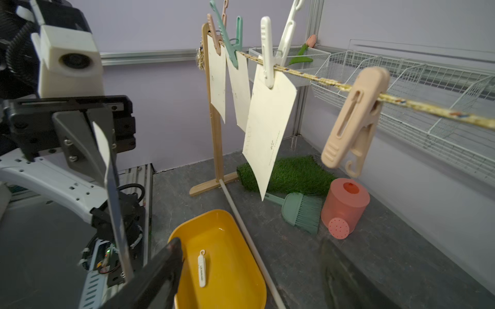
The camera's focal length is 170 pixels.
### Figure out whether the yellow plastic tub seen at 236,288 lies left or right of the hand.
left

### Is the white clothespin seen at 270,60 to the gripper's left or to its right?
right

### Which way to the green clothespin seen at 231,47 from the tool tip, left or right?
left

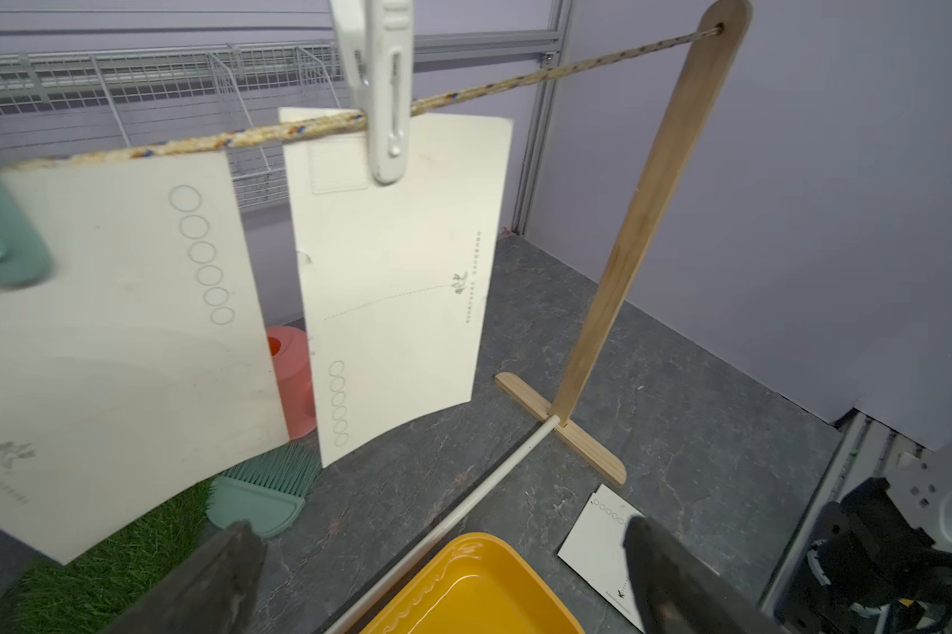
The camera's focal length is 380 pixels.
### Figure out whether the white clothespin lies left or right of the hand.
left

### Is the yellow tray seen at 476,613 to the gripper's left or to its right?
right

